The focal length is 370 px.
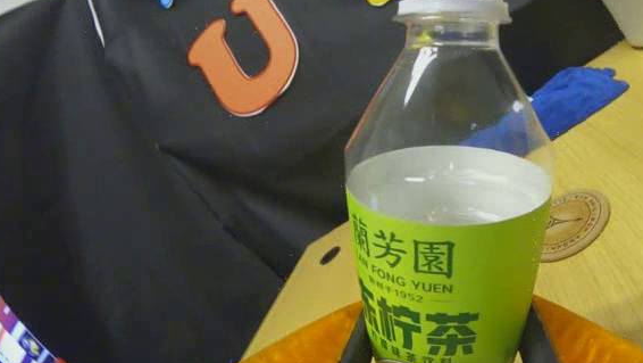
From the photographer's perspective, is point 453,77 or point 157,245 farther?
point 157,245

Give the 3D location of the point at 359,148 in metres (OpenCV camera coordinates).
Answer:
(0.011, -0.011, 0.101)

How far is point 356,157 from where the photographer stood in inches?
4.01

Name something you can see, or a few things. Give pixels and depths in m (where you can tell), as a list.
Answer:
- water bottle (449, 216)
- round coaster (574, 223): 0.257 m

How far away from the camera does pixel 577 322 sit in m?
0.096

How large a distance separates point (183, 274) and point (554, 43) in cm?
99.6

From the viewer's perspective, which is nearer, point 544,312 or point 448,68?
point 448,68

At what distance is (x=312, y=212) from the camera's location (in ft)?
2.858

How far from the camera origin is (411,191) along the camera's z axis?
0.088 metres

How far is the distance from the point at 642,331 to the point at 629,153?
237 millimetres

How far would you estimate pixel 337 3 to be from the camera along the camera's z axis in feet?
2.022

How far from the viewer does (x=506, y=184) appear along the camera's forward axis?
0.269 ft

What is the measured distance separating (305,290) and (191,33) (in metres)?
0.713

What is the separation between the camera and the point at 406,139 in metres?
0.090

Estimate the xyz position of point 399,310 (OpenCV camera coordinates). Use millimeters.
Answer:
(21, 44, 101)

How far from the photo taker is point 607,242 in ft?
0.702

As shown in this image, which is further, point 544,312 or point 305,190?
point 305,190

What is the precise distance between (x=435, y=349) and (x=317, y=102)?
0.665m
